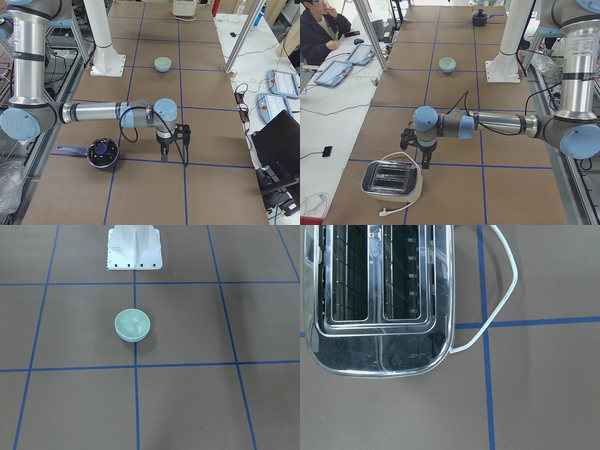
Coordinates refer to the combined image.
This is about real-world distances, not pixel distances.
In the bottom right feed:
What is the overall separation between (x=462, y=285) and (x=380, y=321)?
221 mm

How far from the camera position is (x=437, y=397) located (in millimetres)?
389

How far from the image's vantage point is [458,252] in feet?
1.32

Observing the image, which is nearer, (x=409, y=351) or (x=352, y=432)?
(x=409, y=351)

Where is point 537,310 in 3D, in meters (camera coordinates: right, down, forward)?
(0.156, -0.051, 0.390)

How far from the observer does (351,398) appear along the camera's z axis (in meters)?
0.39

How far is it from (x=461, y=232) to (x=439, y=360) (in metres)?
0.29

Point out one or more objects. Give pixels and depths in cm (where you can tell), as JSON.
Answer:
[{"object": "chrome toaster", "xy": [380, 295], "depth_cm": 21.5}, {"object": "white cord", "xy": [515, 275]}]

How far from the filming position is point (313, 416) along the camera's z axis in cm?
39.4

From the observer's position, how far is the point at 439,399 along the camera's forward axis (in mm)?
389

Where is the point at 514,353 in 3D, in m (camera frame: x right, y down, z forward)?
(0.115, 0.027, 0.387)

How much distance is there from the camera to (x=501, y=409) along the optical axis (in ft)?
1.26

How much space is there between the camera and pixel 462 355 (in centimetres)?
39.1

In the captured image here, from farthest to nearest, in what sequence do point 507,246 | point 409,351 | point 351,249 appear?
point 507,246 → point 351,249 → point 409,351

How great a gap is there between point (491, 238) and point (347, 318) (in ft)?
0.96

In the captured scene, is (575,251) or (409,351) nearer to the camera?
(409,351)

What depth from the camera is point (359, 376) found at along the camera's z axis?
21.7cm

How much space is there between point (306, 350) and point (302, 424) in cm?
13.4
